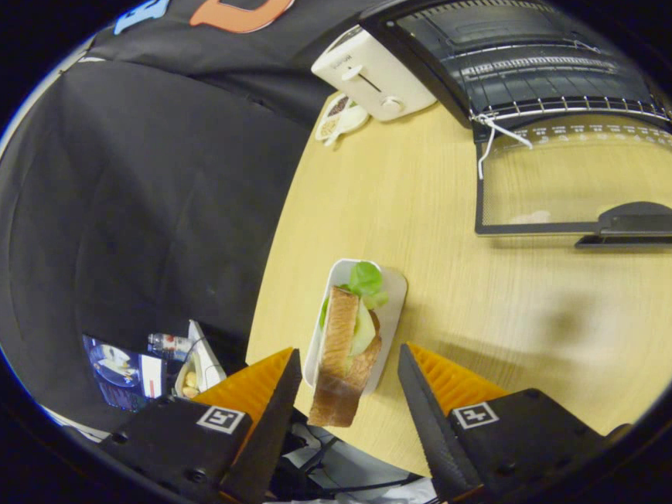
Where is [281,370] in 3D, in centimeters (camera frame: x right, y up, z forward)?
(-3.0, -7.4, 12.3)

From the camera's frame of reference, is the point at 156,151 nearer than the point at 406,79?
No

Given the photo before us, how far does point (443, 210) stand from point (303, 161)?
1.321 ft

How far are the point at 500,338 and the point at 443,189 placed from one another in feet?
0.614

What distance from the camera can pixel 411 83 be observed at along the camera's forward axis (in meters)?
0.248

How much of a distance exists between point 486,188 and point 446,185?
49mm

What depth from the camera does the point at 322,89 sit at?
0.627 meters

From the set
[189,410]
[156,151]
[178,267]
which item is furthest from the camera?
[178,267]

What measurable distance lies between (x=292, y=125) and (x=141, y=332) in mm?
1006

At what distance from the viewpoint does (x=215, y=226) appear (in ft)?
2.475

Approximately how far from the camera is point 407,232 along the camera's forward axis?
282 mm

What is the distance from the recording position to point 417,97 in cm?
26.9

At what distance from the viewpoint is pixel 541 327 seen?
14.5cm

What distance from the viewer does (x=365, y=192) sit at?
355mm

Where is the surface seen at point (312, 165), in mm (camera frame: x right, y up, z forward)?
(-52, 212, 509)

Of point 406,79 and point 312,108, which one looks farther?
point 312,108

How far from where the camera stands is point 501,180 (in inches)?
7.90

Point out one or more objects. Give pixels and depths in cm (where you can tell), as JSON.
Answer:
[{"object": "bottle", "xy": [167, 345], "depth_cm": 69.0}, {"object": "small white tray", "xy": [392, 302]}, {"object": "black toaster oven", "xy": [520, 56]}, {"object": "white pop-up toaster", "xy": [373, 73], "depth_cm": 23.9}, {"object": "wooden table", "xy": [466, 294], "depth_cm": 20.9}, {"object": "small white dish", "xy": [344, 124], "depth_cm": 42.4}]
